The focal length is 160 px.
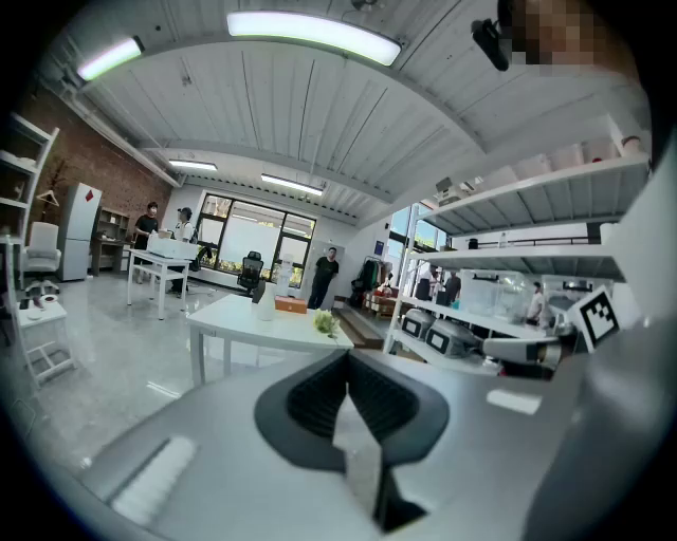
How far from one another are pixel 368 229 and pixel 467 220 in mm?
3776

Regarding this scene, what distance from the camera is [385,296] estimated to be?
4.047m

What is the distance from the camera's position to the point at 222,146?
1.955 meters

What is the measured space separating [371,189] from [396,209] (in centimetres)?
66.7

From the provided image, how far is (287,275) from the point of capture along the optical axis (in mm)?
3880

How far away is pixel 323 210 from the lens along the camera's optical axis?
440.7 cm

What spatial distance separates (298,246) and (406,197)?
3.226 m

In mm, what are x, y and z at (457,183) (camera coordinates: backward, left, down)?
(-1773, -1606, -1215)

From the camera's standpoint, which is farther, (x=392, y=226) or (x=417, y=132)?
(x=392, y=226)

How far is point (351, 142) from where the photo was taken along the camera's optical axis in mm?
1821

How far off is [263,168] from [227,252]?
2.598 m

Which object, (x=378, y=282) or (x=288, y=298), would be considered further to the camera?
(x=378, y=282)

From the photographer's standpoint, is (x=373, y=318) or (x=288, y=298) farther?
(x=373, y=318)

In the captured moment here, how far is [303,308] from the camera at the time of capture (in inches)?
43.01

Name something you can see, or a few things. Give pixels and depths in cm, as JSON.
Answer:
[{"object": "vase", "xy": [266, 301], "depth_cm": 79.3}]

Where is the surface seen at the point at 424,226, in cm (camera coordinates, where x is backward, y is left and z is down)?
(-563.4, -318.3, -168.7)

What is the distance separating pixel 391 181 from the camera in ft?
8.260

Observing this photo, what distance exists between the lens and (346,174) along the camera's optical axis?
8.660 feet
